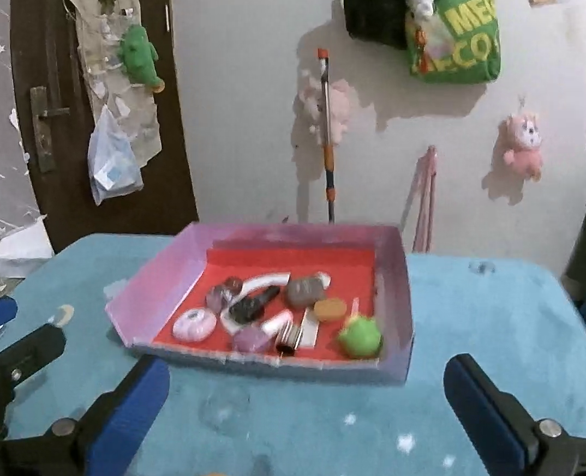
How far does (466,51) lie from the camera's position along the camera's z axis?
836 millimetres

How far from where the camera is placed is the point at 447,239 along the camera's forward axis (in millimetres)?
1310

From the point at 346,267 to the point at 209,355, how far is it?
24.3cm

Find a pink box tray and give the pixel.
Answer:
(395, 287)

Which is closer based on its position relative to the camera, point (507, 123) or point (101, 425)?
point (101, 425)

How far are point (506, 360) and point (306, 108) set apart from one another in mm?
1093

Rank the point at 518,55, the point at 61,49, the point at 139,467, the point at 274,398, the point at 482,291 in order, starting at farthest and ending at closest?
the point at 518,55
the point at 61,49
the point at 482,291
the point at 274,398
the point at 139,467

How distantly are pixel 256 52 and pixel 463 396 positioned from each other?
4.541ft

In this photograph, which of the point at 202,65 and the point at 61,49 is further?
the point at 202,65

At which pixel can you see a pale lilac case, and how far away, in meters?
(194, 323), 0.353 meters

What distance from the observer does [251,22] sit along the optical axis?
113.8 cm

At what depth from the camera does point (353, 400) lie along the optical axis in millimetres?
277

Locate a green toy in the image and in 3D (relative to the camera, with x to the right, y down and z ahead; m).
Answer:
(360, 338), at (0.066, 0.098, 0.310)

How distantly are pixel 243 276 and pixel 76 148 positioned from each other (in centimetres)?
81.7

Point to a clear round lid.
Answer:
(223, 409)

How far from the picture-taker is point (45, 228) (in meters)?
0.789

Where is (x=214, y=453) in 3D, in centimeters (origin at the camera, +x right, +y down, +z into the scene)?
(-6.9, 18.1, 23.6)

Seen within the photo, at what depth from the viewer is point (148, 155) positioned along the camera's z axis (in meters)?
1.215

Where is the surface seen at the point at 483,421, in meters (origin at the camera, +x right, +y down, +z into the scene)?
(0.052, 0.050, 0.070)

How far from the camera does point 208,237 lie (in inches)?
20.19

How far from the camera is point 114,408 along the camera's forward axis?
0.072m
